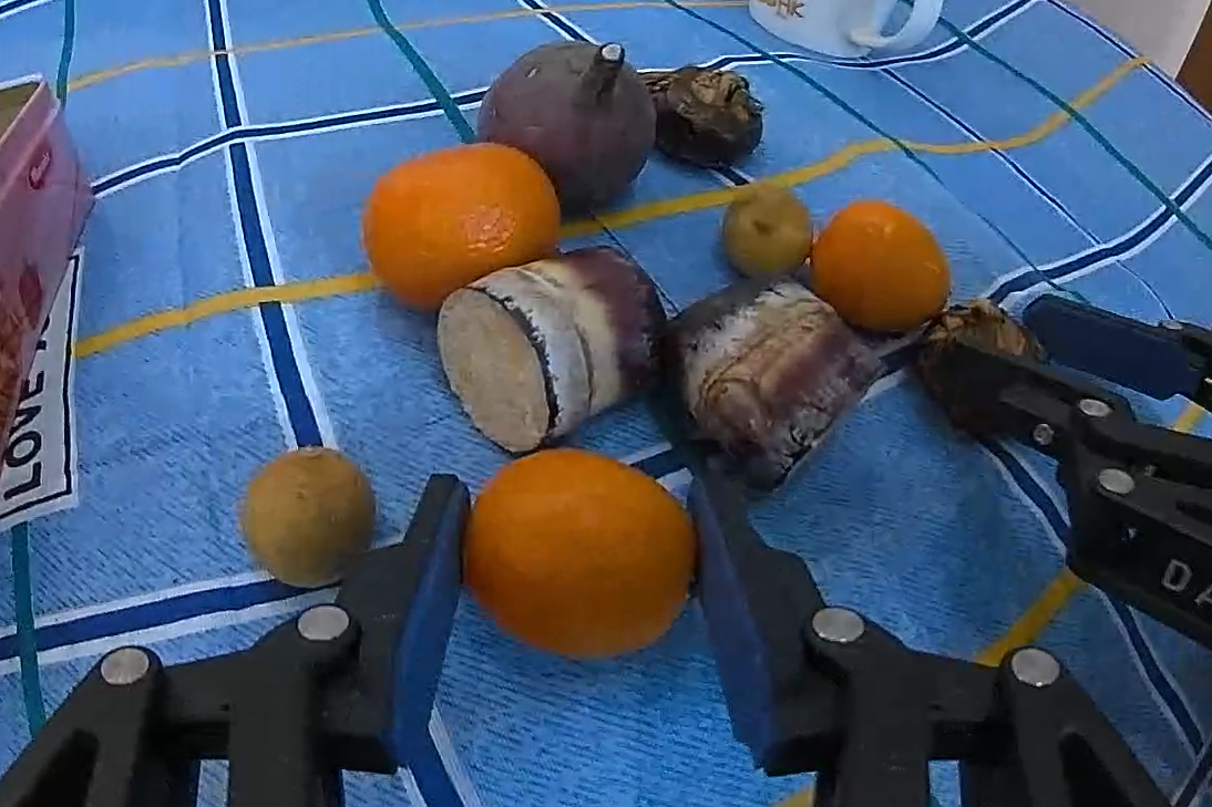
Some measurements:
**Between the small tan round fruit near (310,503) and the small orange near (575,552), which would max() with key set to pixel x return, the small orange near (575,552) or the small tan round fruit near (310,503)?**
the small orange

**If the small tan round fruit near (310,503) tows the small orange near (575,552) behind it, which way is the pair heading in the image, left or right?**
left

